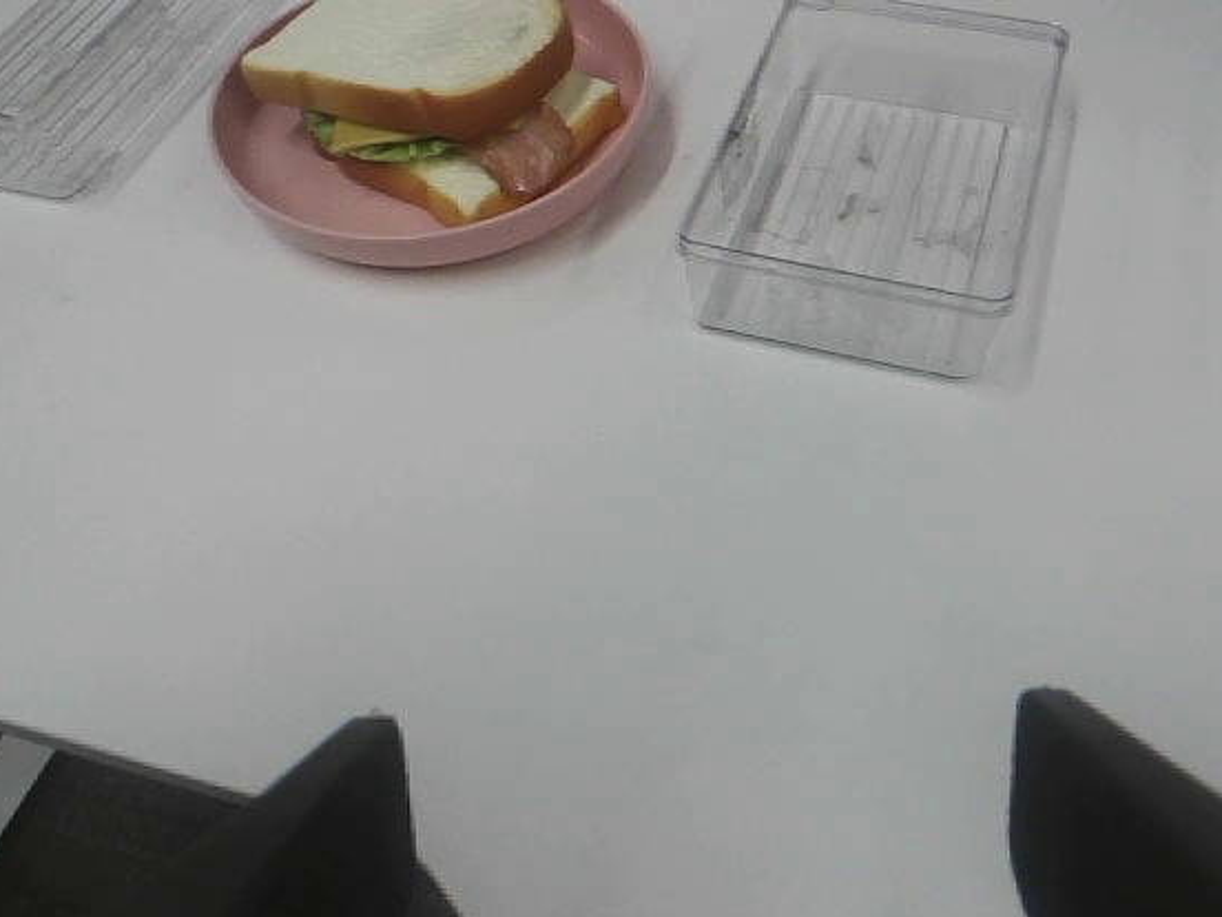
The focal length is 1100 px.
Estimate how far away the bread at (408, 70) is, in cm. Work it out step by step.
Actual size: about 14.2 cm
Endpoints: (242, 70), (565, 70)
Size in the image = 565 - 242 = 323 px
Distance = focal length * actual size / size in the image = 1100 * 14.2 / 323 = 48.4 cm
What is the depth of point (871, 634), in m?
0.378
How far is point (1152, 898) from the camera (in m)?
0.089
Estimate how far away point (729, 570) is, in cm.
39.4
